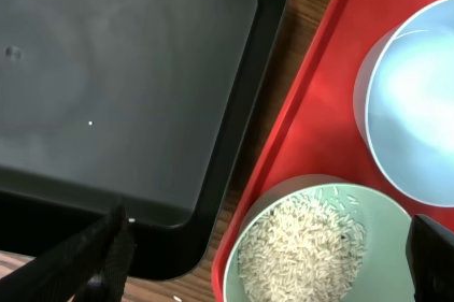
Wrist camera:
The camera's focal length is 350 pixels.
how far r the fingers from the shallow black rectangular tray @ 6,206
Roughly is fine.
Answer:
Around 8in.
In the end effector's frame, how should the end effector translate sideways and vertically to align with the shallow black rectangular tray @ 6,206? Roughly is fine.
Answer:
Left 6in; down 3in.
